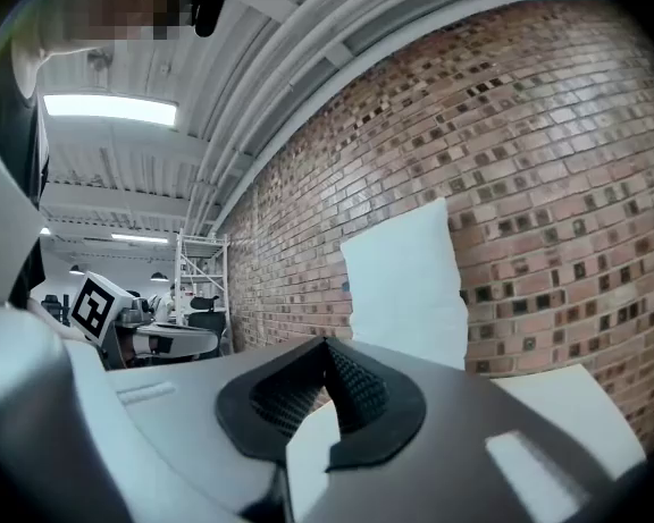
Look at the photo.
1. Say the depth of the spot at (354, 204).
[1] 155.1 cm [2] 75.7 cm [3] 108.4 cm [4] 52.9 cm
[2]
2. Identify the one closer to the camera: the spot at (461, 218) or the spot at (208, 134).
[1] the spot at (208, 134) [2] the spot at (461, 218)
[2]
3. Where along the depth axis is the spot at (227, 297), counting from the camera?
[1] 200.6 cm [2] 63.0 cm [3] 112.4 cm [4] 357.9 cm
[1]
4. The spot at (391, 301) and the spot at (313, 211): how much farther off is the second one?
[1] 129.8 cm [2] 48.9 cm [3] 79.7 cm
[2]
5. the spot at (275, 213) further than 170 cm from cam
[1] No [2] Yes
[1]
